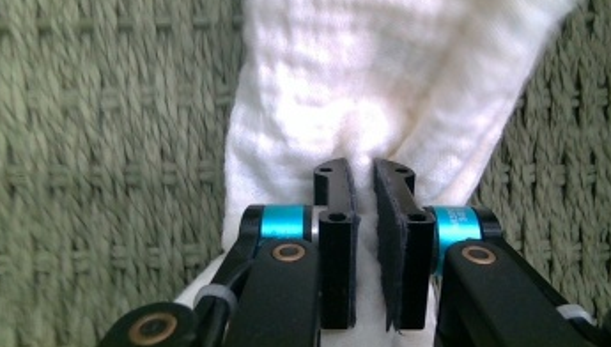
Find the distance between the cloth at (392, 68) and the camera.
Roughly 121 mm
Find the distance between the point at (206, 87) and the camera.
Roughly 116 mm
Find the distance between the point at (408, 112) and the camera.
Roughly 106 mm
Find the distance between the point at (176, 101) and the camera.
Roughly 116 mm
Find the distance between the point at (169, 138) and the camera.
Roughly 117 mm
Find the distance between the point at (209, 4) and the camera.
Roughly 115 mm
